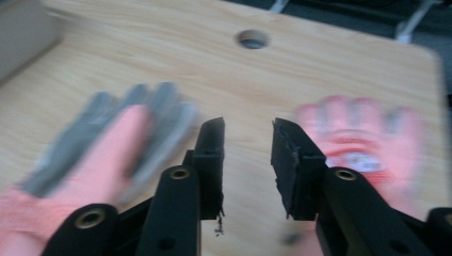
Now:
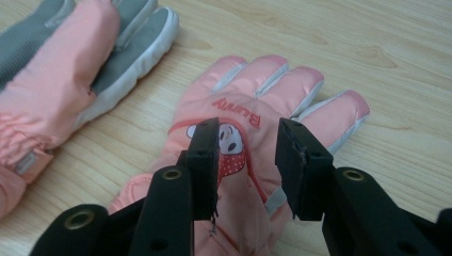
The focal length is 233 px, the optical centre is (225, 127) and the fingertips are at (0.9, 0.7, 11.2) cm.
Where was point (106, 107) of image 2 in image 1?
[140, 189]
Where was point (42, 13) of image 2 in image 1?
[88, 112]
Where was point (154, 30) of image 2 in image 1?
[174, 122]
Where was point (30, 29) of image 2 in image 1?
[80, 128]
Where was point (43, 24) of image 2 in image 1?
[89, 122]
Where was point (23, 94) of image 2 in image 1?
[79, 187]
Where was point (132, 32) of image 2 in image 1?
[157, 124]
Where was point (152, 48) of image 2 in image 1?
[173, 136]
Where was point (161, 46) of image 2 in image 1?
[181, 134]
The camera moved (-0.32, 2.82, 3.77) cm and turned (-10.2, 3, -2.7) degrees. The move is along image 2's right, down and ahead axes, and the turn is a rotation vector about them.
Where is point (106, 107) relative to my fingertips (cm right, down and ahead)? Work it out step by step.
In image 1: (140, 189)
Lens distortion: small
Without the rotation = (140, 189) rotated by (10.2, -3, 2.7) degrees = (127, 143)
Shift in y = 143 - 107 = 36 px
Pixels from centre = 143 - 127 = 16 px
Depth = (focal length × move down - pixels from centre × move ahead) / shift = (233 × 2.82 - 16 × 3.77) / 36 = (657.06 - 60.32) / 36 = 596.74 / 36 = 16.6 cm
Right of the camera = (x - centre x) × depth / focal length = (106 - 225) × 16.6 / 233 = -8.5 cm
Down from the camera = (y - centre y) × depth / focal length = (107 - 127) × 16.6 / 233 = -1.4 cm
From the fingertips = (right, down, depth) - fingertips = (-8.5, -1.4, 16.6) - (0.9, 0.7, 11.2) = (-9.4, -2.1, 5.4) cm
Between the fingers? no
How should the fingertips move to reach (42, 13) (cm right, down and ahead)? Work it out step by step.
In image 1: (88, 112)
Lens distortion: small
Without the rotation = (88, 112) rotated by (10.2, -3, 2.7) degrees = (68, 61)
Shift in y = 61 - 13 = 48 px
Pixels from centre = 61 - 127 = -66 px
Depth = (focal length × move down - pixels from centre × move ahead) / shift = (233 × 2.82 - (-66) × 3.77) / 48 = (657.06 - (-248.82)) / 48 = 905.88 / 48 = 18.9 cm
Right of the camera ≈ -15.1 cm
Down from the camera ≈ -9.4 cm
From the fingertips = (right, down, depth) - fingertips = (-15.1, -9.4, 18.9) - (0.9, 0.7, 11.2) = (-16.0, -10.1, 7.7) cm
Between the fingers? no
